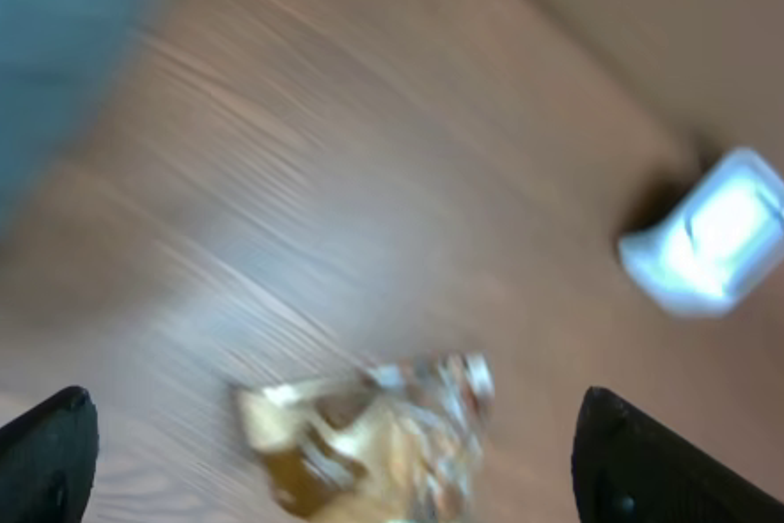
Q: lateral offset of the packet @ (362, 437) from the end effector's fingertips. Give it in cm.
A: right: 3.0 cm
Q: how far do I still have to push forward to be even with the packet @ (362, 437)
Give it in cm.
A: approximately 28.4 cm
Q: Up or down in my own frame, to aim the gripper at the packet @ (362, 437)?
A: down
